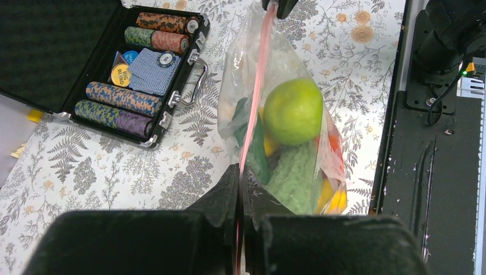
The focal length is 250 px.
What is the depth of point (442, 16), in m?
0.321
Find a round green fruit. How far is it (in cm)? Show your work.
Position in the image: (293, 109)
Edges: (292, 79), (292, 145)
Span in the image = 145 - 79 = 66 px
True span: about 6.9 cm
Distance = focal length * true span / span in the image = 250 * 6.9 / 66 = 26.1 cm
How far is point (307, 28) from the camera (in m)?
0.495
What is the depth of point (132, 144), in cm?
49.1
